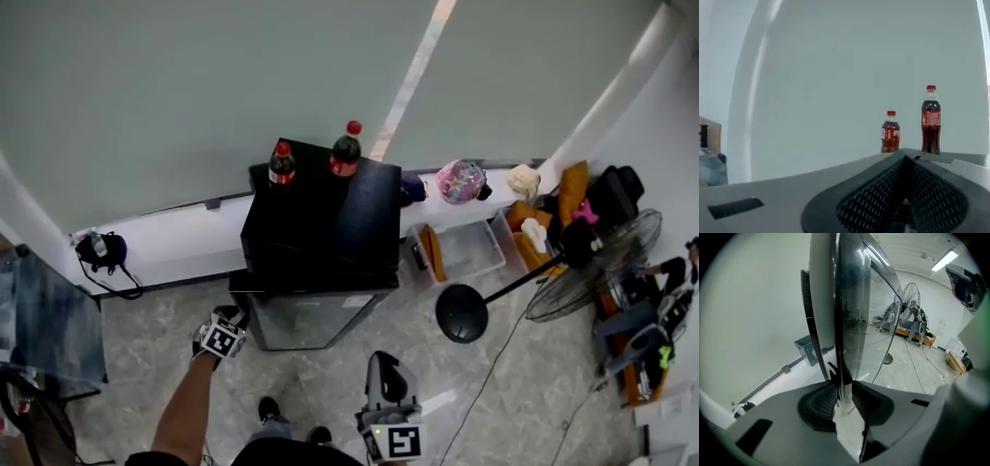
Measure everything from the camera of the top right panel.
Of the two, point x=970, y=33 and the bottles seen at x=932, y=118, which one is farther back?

Point x=970, y=33

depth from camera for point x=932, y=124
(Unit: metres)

0.420 metres

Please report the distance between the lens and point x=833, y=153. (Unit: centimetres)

109.1 centimetres

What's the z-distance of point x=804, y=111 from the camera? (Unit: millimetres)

1167 millimetres

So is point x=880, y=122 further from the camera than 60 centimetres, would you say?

Yes

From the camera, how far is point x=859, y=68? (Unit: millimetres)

1014 millimetres

